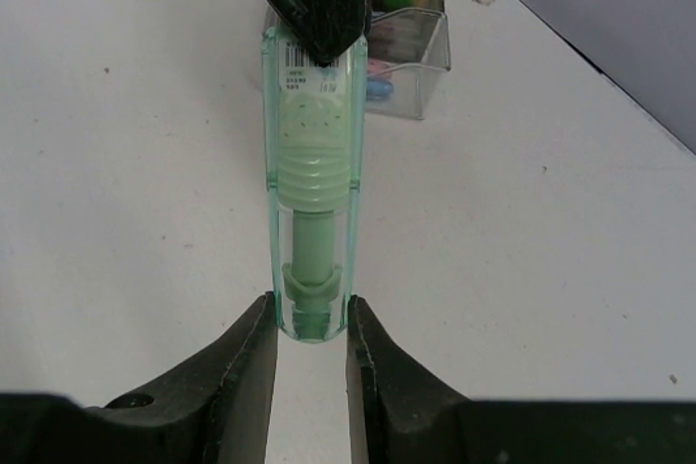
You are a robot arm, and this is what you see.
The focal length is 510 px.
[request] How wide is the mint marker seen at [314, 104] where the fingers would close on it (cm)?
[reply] Roughly 2.4 centimeters.
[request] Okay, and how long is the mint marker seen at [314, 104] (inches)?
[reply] close to 2.9 inches
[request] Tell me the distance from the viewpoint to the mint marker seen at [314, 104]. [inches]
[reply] Estimated at 5.0 inches.
